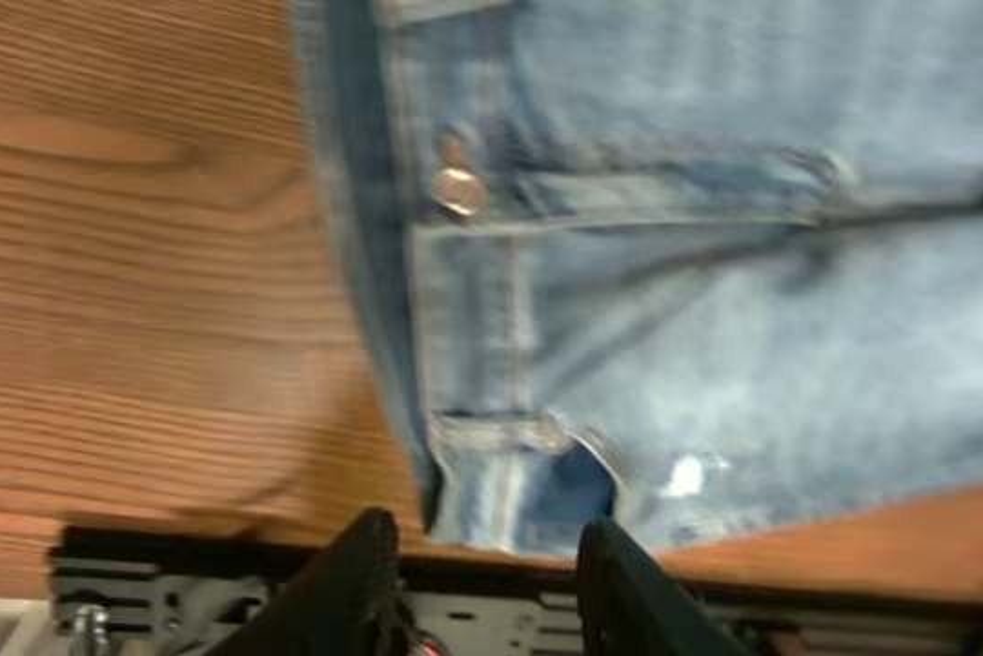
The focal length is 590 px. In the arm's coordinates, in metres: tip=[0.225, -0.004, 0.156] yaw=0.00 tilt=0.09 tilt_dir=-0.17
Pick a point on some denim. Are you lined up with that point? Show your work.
Denim: pixel (727, 343)
Where the gripper would land: (453, 229)
Gap right in the picture: about 0.127 m
Gap up in the picture: about -0.057 m
Picture right, in the arm's axes = (cos(yaw), sin(yaw)) = (cos(0.00), sin(0.00)) = (1.000, 0.000)
Picture up, in the arm's axes = (-sin(yaw), cos(yaw)) = (0.000, 1.000)
Move = gap right * picture right + gap up * picture up = 0.127 * (1.000, 0.000) + (-0.057) * (0.000, 1.000) = (0.127, -0.057) m
Goal = tip + move = (0.225, -0.004) + (0.127, -0.057) = (0.352, -0.061) m
Distance to move = sqrt(0.127^2 + (-0.057)^2) = 0.139 m
Lined up (within 0.02 m)? 0.139 >= 0.02, so no
